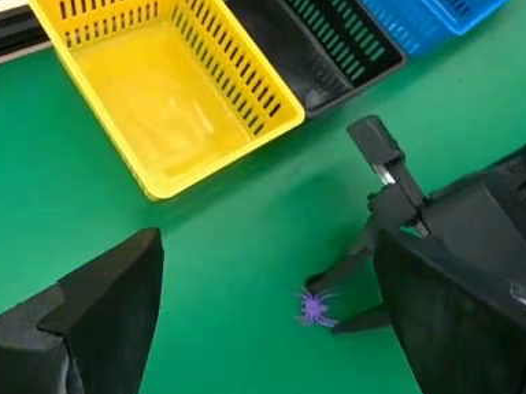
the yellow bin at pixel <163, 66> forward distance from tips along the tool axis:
0.23 m
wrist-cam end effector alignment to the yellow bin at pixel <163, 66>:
left 0.06 m, up 0.02 m
